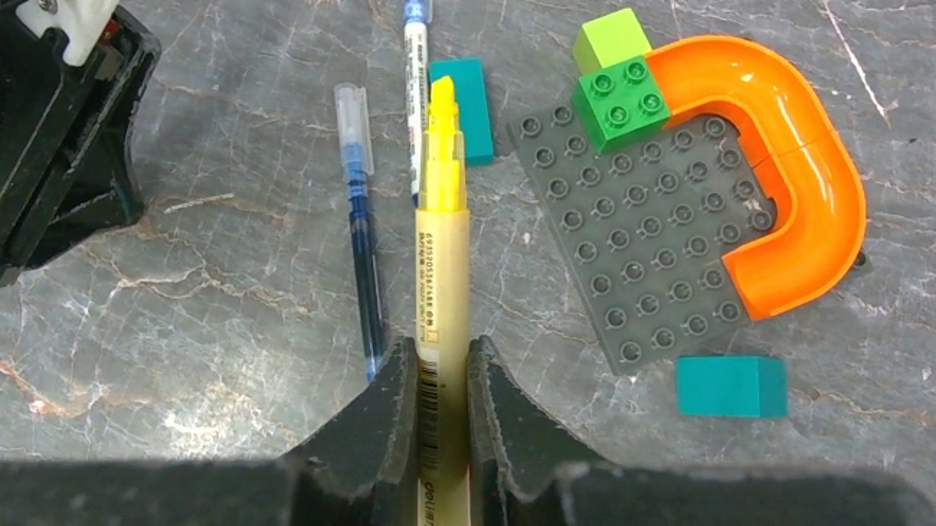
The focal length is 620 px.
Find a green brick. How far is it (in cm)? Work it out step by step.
Pixel: (619, 103)
Edges: (583, 122), (657, 86)
Size in pixels = √((657 - 583)² + (122 - 86)²) = 82 px
Actual size ≈ 3.5 cm
Distance from the camera = focal length × actual size / size in pixels = 620 × 3.5 / 82 = 26.5 cm
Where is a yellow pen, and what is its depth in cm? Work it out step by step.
Pixel: (441, 218)
Edges: (416, 322), (467, 322)
Size in pixels = 467 - 416 = 51 px
Actual size ≈ 1.0 cm
Distance from the camera = focal length × actual size / size in pixels = 620 × 1.0 / 51 = 12.2 cm
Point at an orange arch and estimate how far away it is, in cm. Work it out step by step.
Pixel: (722, 75)
Edges: (718, 36), (821, 294)
Size in pixels = √((821 - 718)² + (294 - 36)²) = 278 px
Actual size ≈ 12.1 cm
Distance from the camera = focal length × actual size / size in pixels = 620 × 12.1 / 278 = 27.0 cm
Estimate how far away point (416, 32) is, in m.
0.297
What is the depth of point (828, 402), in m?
0.276
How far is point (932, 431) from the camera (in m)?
0.273
